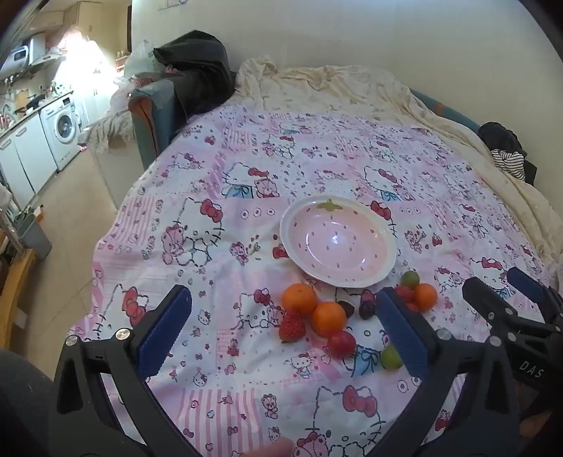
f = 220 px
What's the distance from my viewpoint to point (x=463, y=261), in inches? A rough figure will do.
13 inches.

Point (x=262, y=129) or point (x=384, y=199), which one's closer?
That's point (x=384, y=199).

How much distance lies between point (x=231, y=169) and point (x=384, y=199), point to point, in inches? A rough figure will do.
It comes to 13 inches.

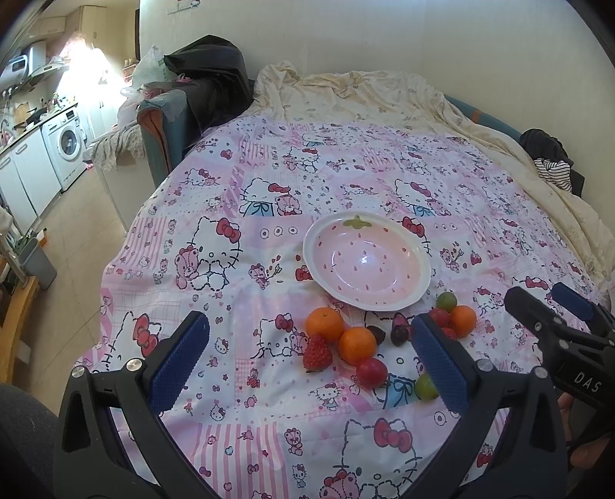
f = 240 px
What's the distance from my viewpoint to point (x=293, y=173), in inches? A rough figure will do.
20 inches.

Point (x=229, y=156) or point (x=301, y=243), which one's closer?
That's point (x=301, y=243).

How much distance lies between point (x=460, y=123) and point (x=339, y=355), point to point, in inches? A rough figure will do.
It comes to 52 inches.

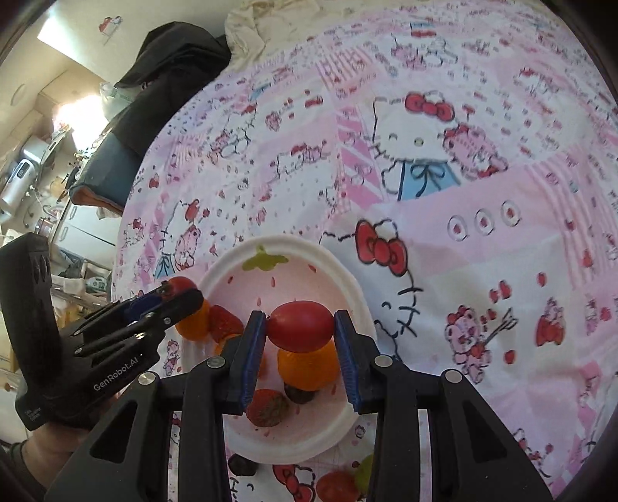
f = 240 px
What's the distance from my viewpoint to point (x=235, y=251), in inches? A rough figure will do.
9 inches.

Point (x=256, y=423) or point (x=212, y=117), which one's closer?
That's point (x=256, y=423).

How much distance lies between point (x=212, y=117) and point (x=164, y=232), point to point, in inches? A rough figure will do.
It comes to 11 inches.

